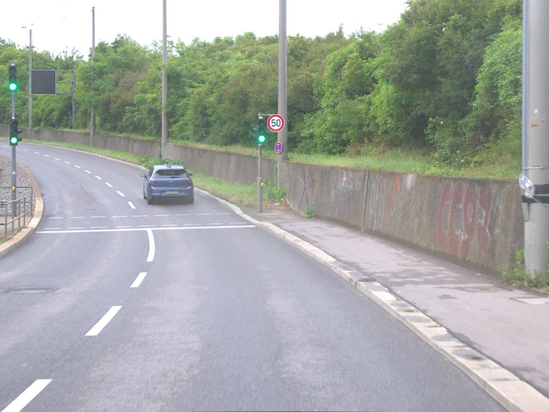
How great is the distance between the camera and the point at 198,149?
207 feet

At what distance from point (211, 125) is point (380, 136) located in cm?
2906

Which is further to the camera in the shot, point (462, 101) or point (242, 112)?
point (242, 112)

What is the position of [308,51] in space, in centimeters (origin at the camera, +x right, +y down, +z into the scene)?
(143, -647, 4962)

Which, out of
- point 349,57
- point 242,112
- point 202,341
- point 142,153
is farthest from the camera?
point 142,153

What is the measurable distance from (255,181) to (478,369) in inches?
1566

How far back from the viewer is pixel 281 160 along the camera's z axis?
45450 millimetres

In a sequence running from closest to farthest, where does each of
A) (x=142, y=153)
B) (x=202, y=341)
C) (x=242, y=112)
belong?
(x=202, y=341)
(x=242, y=112)
(x=142, y=153)

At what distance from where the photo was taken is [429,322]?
39.3 ft

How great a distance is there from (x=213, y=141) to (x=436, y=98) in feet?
112

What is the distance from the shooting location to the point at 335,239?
26210 mm

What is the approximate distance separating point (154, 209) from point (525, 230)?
25.0 m

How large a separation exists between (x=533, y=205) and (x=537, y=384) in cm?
799

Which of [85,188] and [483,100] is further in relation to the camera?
[85,188]

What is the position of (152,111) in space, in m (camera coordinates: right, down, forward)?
(-7.83, -6.03, 75.22)

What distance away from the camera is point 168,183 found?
43401 mm

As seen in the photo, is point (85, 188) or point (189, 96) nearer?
point (85, 188)

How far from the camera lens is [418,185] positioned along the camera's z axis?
24159mm

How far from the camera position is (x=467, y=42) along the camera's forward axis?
25042 mm

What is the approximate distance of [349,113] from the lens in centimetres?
3984

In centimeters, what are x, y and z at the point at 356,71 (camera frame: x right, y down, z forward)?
(263, -430, 3772)

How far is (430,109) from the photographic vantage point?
2760 cm

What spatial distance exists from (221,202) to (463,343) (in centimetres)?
3296
